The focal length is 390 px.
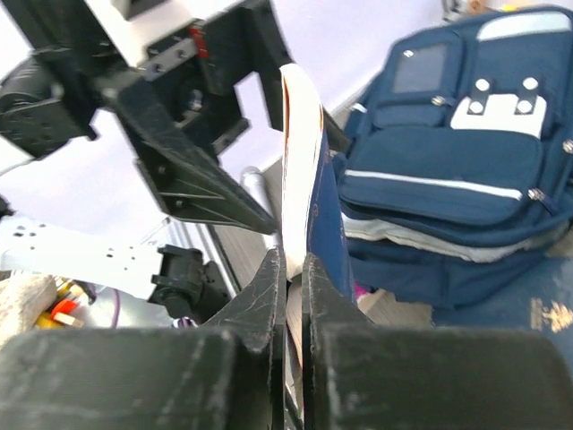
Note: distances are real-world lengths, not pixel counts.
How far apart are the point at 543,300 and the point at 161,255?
48.2 cm

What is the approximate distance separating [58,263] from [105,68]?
30.8 cm

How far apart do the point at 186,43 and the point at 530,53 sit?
18.48 inches

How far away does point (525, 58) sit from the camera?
0.497m

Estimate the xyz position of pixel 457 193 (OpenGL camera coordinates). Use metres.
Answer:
(0.201, 0.025, -0.447)

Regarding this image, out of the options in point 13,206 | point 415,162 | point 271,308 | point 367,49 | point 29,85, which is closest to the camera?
point 271,308

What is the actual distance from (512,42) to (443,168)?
0.702ft

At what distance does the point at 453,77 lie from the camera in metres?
0.553

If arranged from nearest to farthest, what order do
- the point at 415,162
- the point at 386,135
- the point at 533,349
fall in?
the point at 533,349, the point at 415,162, the point at 386,135

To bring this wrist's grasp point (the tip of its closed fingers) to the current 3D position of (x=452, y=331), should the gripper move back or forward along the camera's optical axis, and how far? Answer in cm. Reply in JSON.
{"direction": "back", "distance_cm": 11.6}

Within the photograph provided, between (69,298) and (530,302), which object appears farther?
(69,298)

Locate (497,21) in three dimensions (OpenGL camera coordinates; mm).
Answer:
(306, 280, -544)

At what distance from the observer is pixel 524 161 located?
17.22 inches

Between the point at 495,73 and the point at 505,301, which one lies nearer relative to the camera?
the point at 505,301

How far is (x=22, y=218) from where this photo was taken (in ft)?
1.633

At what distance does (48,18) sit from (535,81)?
0.527 meters

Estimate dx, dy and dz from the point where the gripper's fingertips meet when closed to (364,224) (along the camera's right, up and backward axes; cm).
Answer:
(9.0, 0.6, -31.0)

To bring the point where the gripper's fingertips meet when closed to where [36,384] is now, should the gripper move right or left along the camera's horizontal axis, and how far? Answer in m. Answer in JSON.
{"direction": "left", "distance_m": 0.024}

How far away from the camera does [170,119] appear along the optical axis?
9.12 inches

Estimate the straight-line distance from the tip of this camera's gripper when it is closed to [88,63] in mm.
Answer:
233

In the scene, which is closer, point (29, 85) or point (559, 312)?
point (29, 85)

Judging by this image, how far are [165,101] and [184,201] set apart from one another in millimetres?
67

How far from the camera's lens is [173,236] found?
84.3cm

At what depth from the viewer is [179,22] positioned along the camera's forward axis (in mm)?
253

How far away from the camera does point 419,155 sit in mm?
519

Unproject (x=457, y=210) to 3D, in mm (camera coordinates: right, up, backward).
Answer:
(195, 5, -429)

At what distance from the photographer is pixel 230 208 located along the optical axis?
255mm
